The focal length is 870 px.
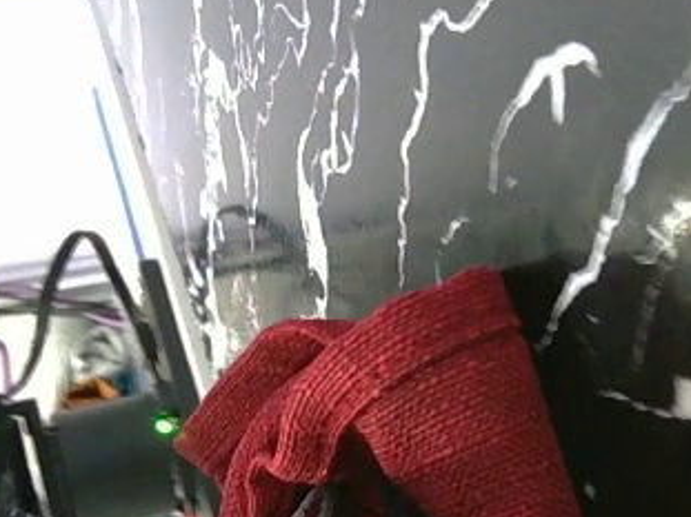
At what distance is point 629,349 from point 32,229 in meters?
0.714

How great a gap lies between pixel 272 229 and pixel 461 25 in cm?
11.9

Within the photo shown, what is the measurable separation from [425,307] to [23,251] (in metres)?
0.716

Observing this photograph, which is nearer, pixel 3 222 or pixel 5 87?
pixel 5 87

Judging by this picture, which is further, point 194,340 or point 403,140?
point 194,340

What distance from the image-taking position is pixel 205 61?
0.884 ft

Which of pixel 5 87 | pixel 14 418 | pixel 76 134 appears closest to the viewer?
pixel 14 418

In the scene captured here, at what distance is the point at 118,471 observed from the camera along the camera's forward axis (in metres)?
0.406

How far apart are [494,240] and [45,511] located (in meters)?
0.344

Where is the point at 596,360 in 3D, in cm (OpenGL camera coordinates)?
(2.9, -1.2, -9.9)

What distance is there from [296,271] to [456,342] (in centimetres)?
11.5

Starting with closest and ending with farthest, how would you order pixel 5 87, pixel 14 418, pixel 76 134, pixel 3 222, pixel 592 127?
1. pixel 592 127
2. pixel 14 418
3. pixel 5 87
4. pixel 76 134
5. pixel 3 222

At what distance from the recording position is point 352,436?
113 millimetres

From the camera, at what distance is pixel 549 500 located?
0.326 feet

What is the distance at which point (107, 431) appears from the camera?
413mm

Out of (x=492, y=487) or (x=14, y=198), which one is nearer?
(x=492, y=487)

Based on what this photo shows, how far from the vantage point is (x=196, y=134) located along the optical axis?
30.6cm

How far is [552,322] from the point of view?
107mm

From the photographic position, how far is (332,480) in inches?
4.70

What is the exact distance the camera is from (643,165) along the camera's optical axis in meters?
0.087

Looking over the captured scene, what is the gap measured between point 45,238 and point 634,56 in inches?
28.62

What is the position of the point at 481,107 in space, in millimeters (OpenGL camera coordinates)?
(18, 19, -116)

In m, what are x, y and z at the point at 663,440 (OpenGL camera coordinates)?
(0.034, -0.019, -0.090)
